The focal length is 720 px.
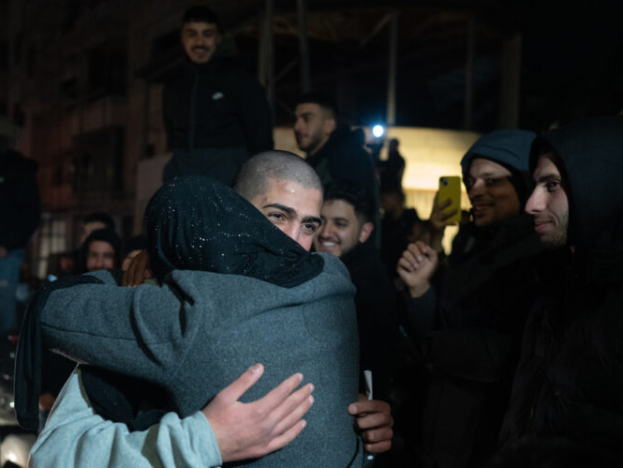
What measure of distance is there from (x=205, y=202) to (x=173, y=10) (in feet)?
62.0

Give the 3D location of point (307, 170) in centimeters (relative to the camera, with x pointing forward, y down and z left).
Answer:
(280, -25, 1)

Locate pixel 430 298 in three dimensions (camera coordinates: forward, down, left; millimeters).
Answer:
(3103, 279, -513)

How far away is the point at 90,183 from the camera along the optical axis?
82.3 feet

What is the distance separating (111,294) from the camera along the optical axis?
5.91ft

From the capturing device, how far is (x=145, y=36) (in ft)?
69.4

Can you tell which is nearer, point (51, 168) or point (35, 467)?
point (35, 467)

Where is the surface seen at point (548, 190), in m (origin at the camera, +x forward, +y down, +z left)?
(2.35, -0.14, -0.77)

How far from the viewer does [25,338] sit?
1900 mm

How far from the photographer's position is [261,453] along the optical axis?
1.79 meters

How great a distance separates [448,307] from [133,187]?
792 inches

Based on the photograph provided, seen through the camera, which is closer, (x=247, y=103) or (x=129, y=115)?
(x=247, y=103)

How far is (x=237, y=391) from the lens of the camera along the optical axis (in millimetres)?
1717

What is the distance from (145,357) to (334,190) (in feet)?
8.79

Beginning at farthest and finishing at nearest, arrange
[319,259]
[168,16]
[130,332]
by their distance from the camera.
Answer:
[168,16], [319,259], [130,332]

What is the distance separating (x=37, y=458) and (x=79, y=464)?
0.14 meters

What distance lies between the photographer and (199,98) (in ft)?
14.7

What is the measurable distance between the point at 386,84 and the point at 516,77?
5026 mm

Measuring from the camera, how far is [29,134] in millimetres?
29092

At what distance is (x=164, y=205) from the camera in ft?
6.09

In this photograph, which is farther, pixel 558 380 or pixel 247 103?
pixel 247 103

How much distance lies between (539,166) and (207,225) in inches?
47.0

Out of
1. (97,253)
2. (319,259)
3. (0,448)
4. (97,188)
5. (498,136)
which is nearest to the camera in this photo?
(319,259)
